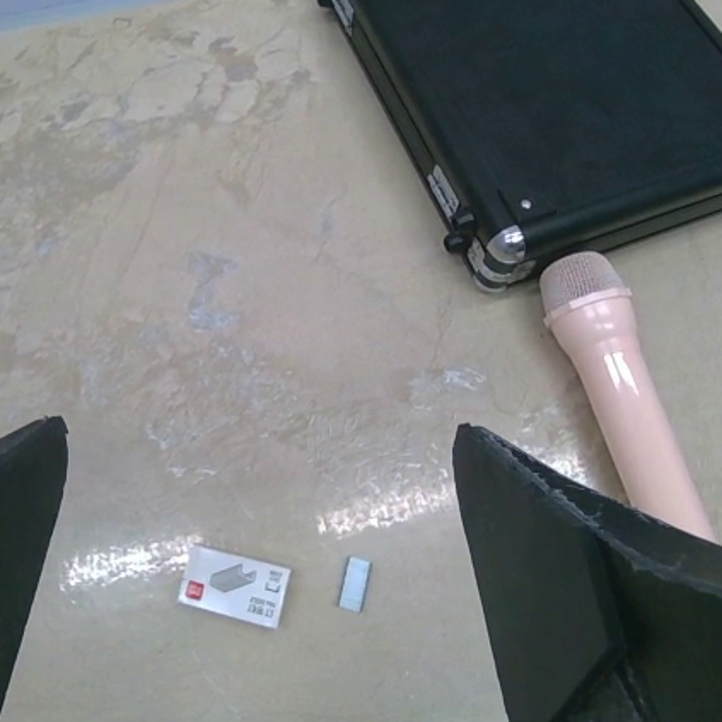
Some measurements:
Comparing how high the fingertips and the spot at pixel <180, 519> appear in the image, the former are higher.
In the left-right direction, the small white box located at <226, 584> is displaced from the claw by 2.7 cm to the left.
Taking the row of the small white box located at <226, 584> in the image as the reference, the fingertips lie above it.
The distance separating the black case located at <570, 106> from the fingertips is 34.2 cm.
